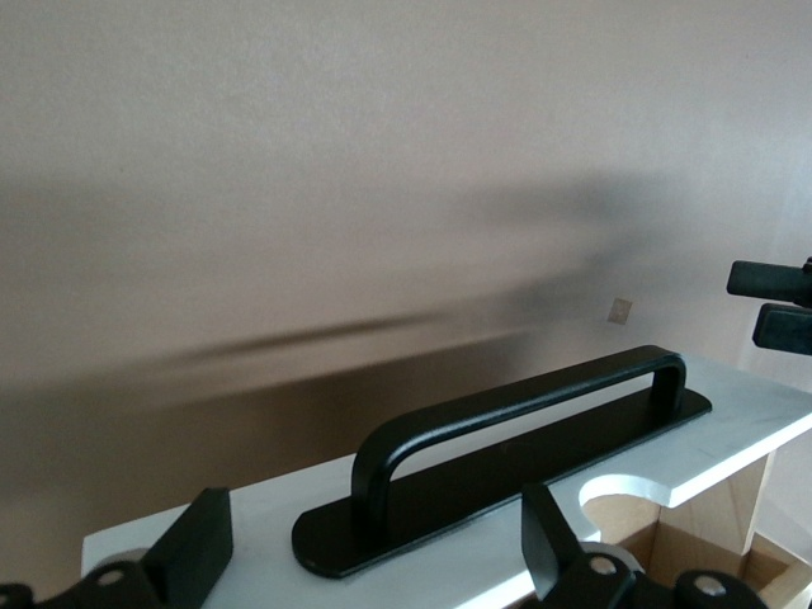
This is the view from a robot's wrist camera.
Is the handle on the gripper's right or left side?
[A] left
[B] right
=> B
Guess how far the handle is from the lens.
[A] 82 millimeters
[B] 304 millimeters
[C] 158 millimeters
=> C
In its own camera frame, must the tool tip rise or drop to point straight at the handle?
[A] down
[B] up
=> B
